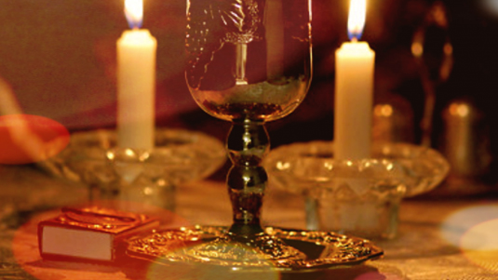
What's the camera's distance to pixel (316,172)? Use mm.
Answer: approximately 703 millimetres
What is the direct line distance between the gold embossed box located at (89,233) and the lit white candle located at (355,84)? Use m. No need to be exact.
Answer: approximately 0.17 metres
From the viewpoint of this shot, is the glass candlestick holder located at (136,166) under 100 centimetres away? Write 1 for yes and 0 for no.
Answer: 1
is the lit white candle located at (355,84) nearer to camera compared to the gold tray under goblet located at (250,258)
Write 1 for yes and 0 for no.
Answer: 0
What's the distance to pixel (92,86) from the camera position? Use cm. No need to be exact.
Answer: approximately 102 centimetres
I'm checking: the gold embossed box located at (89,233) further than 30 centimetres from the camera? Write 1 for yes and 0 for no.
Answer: 1
